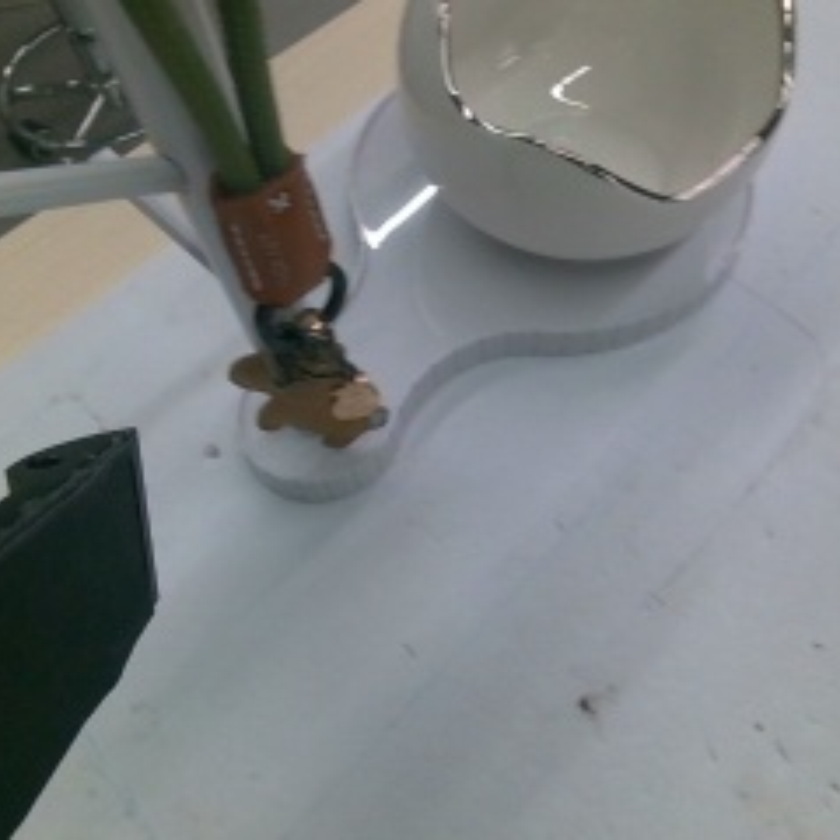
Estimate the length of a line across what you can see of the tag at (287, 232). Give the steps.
Physical size ≈ 2.1 cm
Opposite edges: (229, 255), (321, 220)
Apparent size = sqrt((321 - 229)^2 + (255 - 220)^2) = 98 px
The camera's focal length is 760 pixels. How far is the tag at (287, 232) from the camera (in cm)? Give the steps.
Distance = focal length * physical size / apparent size = 760 * 2.1 / 98 = 16.3 cm
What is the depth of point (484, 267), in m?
0.29
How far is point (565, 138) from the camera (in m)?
0.31
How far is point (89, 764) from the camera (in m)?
0.23
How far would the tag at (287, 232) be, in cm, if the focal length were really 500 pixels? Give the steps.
Distance = focal length * physical size / apparent size = 500 * 2.1 / 98 = 10.7 cm
